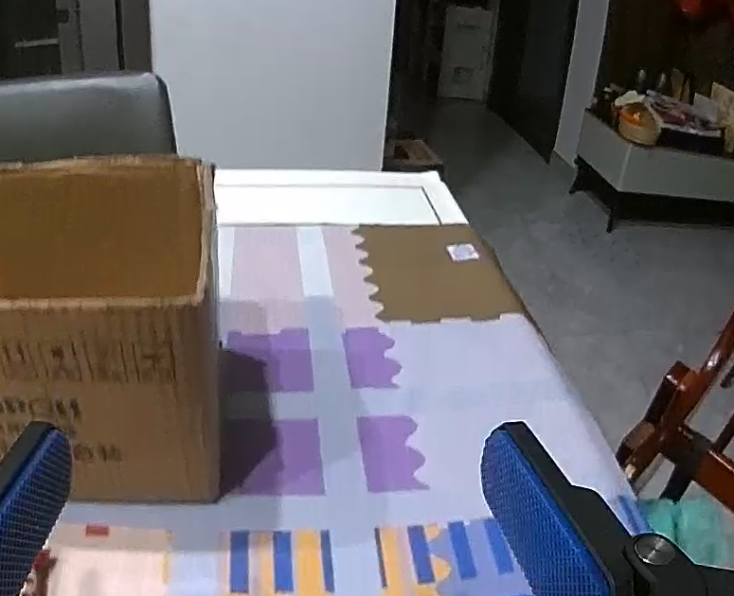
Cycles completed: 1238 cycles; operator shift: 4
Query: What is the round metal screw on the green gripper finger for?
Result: The gripper fingers are blue and black rather than green, and the screw appears to hold parts of the right one together.
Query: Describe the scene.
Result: An open cardboard container stands on a table covered with a colorful patterned cloth, with two gripper fingers at the lower edges of the view. Behind the table are a dark chair back, a pale wall or panel and a grey floor. A low cabinet with assorted items on it stands at the upper right.
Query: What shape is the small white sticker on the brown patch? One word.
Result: Square
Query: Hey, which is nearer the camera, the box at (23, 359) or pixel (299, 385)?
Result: the box at (23, 359)
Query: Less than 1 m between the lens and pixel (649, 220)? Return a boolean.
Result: false
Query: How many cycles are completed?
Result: 1238 cycles have been completed.
